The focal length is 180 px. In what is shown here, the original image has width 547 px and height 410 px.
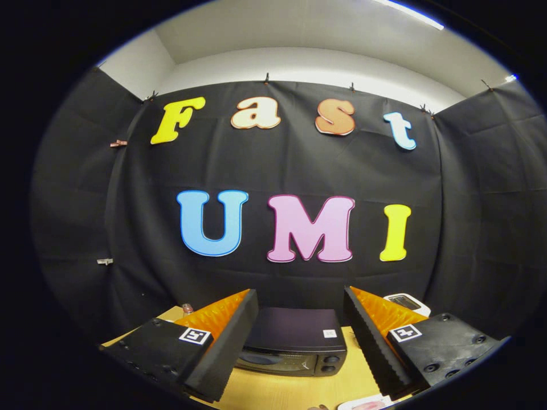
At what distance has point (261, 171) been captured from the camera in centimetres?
74.3

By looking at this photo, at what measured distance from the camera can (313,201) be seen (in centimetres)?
71.4

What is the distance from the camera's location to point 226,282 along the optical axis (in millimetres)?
698

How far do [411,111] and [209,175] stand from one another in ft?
3.878

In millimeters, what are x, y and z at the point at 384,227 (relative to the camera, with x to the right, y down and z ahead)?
(475, 112, 681)

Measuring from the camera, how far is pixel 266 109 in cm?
77.0

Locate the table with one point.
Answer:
(286,390)

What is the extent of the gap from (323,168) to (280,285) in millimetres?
583

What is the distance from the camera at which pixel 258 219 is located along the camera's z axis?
0.721 meters

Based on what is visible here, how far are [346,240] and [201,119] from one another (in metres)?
0.942

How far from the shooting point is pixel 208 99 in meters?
0.794

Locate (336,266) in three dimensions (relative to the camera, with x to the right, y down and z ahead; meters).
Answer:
(0.248, 0.287, 0.675)

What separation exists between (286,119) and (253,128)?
0.507ft

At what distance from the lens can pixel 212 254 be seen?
0.715m

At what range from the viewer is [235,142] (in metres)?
0.763
